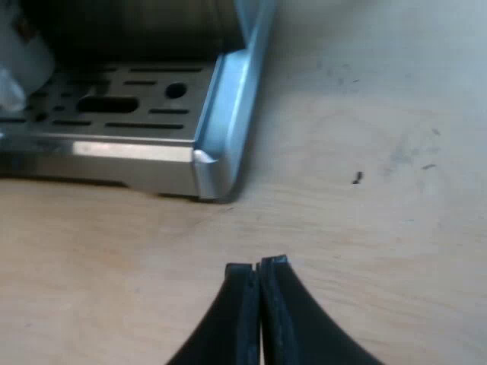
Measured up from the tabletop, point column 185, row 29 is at 7.0 cm.
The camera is 31.5 cm above the tabletop.
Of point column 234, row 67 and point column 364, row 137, point column 364, row 137 is lower.
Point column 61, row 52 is 5.5 cm above the tabletop.
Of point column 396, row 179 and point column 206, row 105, point column 206, row 105 is higher.
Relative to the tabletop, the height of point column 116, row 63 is 5.4 cm.
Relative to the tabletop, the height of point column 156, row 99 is 5.6 cm.
